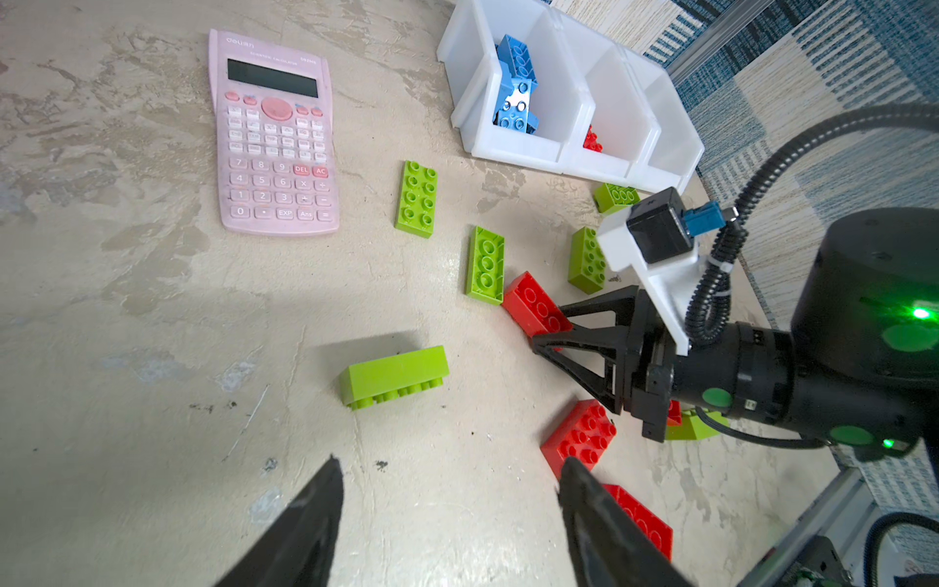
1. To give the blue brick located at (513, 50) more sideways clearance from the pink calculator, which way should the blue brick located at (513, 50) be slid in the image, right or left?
right
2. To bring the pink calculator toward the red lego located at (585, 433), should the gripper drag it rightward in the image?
yes
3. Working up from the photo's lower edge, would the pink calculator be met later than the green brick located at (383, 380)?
yes
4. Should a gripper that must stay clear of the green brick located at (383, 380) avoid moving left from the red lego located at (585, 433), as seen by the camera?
yes
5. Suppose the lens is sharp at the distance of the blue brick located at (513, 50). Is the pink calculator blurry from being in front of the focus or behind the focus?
in front of the focus
